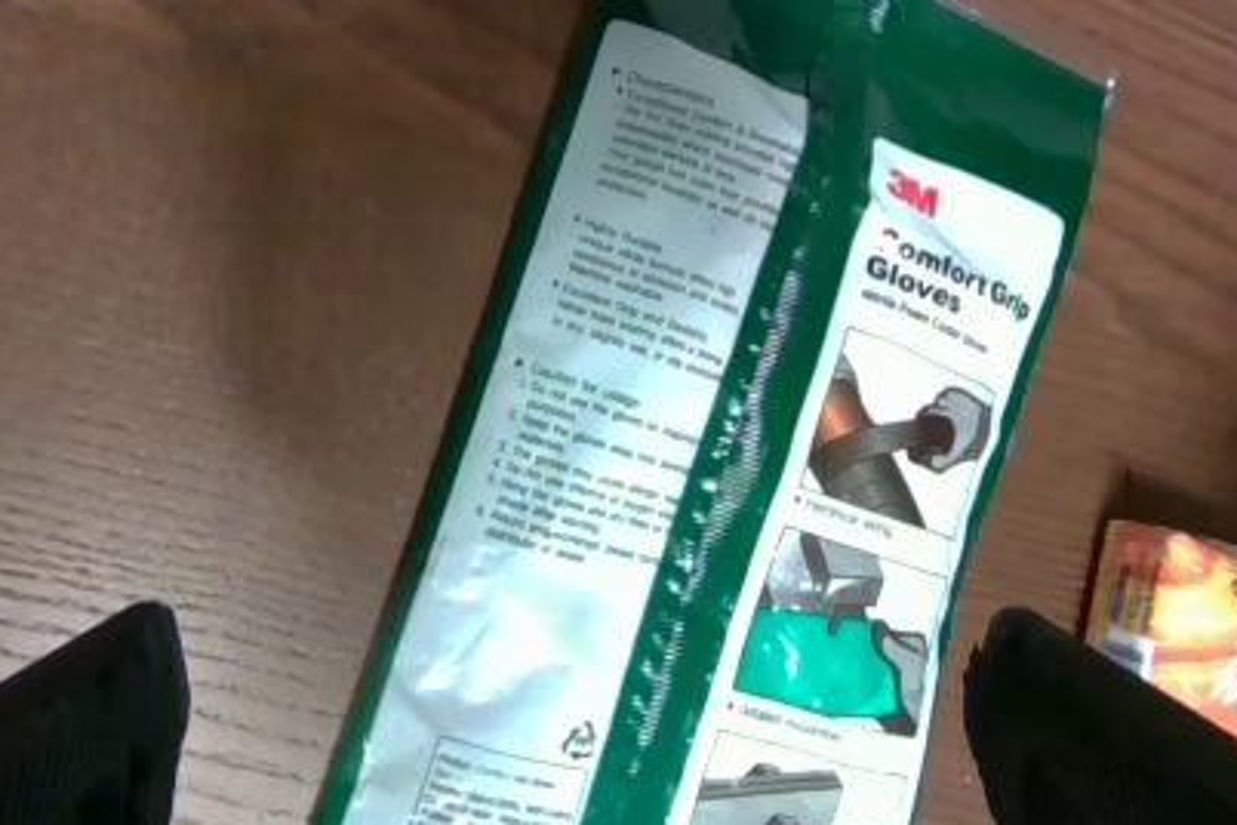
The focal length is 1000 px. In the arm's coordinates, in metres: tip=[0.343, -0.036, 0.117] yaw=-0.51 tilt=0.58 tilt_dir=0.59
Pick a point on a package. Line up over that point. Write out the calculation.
Package: at (656, 663)
Spot straight below the gripper: (399, 495)
Gap right in the picture ≈ 0.054 m
Gap up in the picture ≈ -0.036 m
Picture right, in the arm's axes = (cos(yaw), sin(yaw)) = (cos(-0.51), sin(-0.51)) = (0.873, -0.488)
Picture up, in the arm's axes = (-sin(yaw), cos(yaw)) = (0.488, 0.873)
Move = gap right × picture right + gap up × picture up = 0.054 × (0.873, -0.488) + (-0.036) × (0.488, 0.873) = (0.030, -0.058) m
Target = tip + move = (0.343, -0.036) + (0.030, -0.058) = (0.373, -0.094) m
Distance to move = √(0.030² + (-0.058)²) = 0.065 m
Lined up to begin with (within 0.02 m)? 0.065 ≥ 0.02, so no
